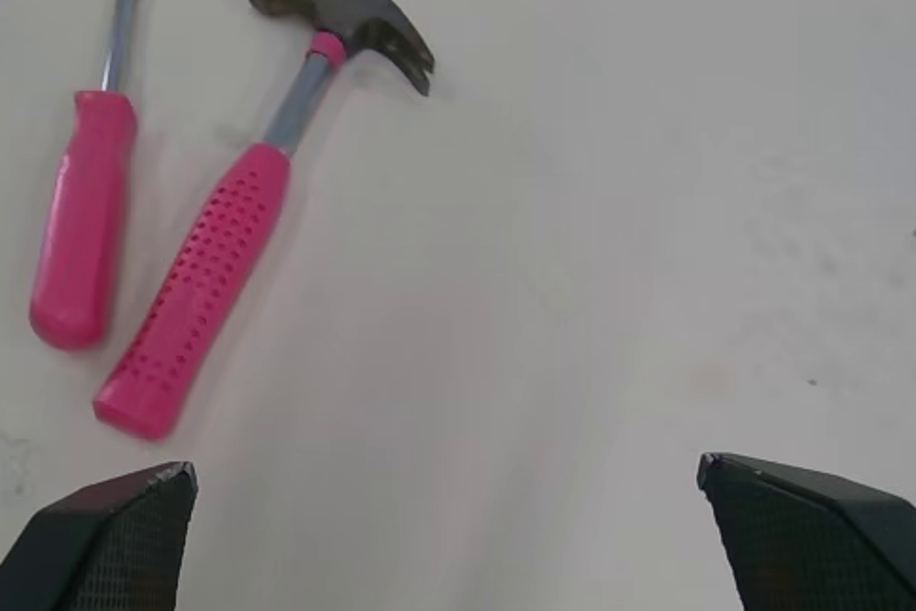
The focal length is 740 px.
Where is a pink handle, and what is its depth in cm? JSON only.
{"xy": [142, 394], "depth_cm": 20.7}
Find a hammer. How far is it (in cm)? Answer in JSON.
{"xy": [354, 19], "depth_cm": 25.5}
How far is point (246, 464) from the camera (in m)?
0.23
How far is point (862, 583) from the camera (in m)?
0.07
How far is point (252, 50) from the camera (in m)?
0.27
